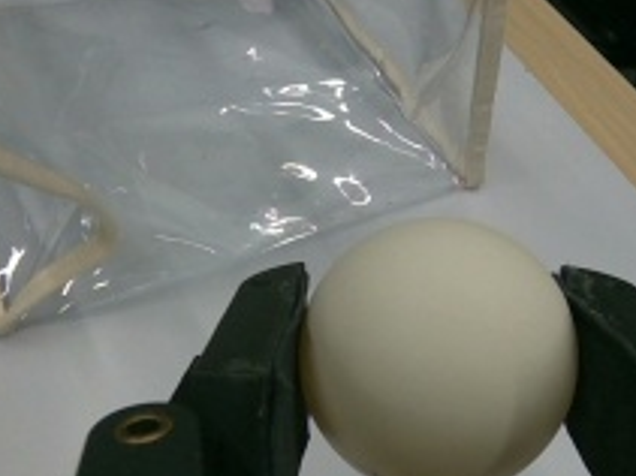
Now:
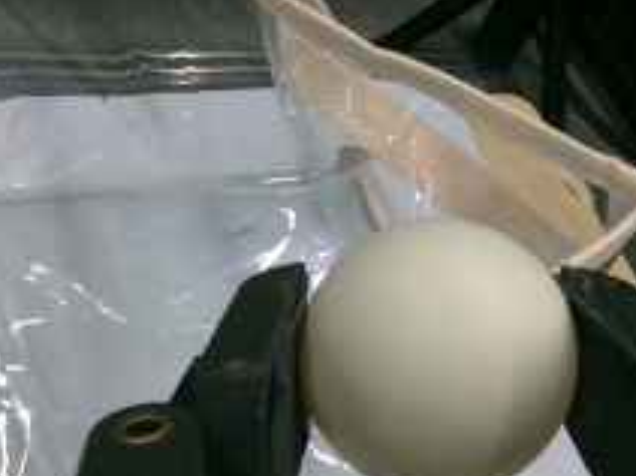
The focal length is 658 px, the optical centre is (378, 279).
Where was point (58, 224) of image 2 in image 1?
[28, 30]
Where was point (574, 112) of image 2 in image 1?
hidden
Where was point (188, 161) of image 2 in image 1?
out of view
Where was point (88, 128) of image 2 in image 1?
out of view
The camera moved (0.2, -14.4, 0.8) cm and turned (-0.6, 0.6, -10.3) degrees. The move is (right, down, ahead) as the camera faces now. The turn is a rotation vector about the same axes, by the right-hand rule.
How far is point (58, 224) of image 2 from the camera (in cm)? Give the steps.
In image 1: (28, 30)
Lens distortion: small
With the camera's turn undone = (28, 30) rotated by (0.6, -0.6, 10.3) degrees = (69, -39)
Parallax in y = -39 - 224 = -263 px
Pixels from centre = -39 - 279 = -318 px
Depth = (focal length * move down - pixels from centre * move ahead) / parallax = (658 * (-14.4) - (-318) * 0.8) / (-263) = (-9475.2 - (-254.4)) / (-263) = -9220.8 / (-263) = 35.1 cm
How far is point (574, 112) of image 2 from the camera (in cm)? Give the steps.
In image 1: hidden, so can't triangulate
Estimated depth ≈ 153.1 cm
